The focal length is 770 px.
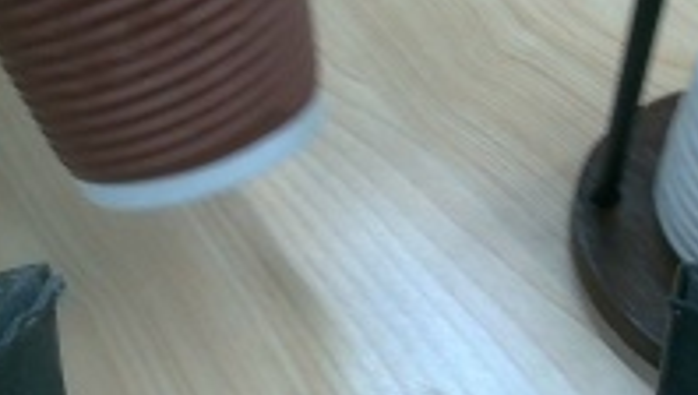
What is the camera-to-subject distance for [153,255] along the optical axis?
23.7 cm

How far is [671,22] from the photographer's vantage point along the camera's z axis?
28.2 centimetres

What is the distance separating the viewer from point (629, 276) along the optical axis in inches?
8.10

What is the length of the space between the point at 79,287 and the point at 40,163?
59 mm

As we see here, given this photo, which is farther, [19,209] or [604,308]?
[19,209]

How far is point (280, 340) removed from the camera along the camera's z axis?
214 millimetres

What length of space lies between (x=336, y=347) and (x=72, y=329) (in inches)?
3.16

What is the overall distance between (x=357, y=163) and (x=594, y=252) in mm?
80

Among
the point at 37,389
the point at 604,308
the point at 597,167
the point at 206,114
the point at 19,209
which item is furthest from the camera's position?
the point at 19,209

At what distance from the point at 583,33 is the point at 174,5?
0.620 ft

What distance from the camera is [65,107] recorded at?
146mm

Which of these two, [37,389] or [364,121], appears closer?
[37,389]

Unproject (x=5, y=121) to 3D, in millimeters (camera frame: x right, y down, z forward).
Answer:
(-130, -29, 284)

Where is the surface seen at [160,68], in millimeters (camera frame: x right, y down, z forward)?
(-34, -23, 140)

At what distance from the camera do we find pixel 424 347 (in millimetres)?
209

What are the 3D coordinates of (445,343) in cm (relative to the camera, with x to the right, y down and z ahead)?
(2.6, 4.0, 20.9)

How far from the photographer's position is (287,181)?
9.91 inches

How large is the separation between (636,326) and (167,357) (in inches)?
4.98

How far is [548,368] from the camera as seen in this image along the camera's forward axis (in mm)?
202

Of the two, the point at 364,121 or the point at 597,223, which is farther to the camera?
the point at 364,121

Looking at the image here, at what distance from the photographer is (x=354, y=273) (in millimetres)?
227

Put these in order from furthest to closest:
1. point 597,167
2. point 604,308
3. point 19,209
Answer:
point 19,209
point 597,167
point 604,308

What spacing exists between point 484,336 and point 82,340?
0.381 ft
